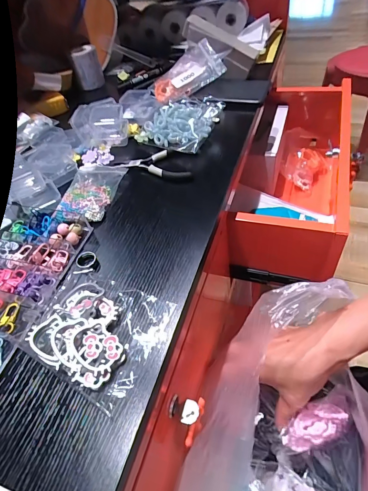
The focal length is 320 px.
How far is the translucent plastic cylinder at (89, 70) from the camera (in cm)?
61.1
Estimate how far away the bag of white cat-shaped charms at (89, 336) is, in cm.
26.8
